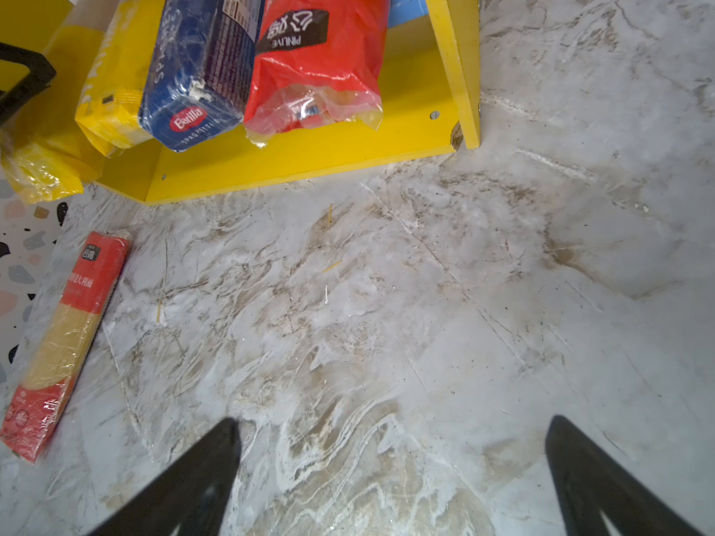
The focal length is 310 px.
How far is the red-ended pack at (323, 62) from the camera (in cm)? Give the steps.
Actual span ≈ 6.2 cm
Edge pixels: (255, 58), (381, 66)
Span in pixels = sqrt((381 - 255)^2 + (66 - 58)^2) = 126 px
Distance = focal length * actual span / span in pixels = 310 * 6.2 / 126 = 15.3 cm
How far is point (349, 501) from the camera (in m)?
0.250
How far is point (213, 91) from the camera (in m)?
0.178
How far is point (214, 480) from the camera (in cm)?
8.1
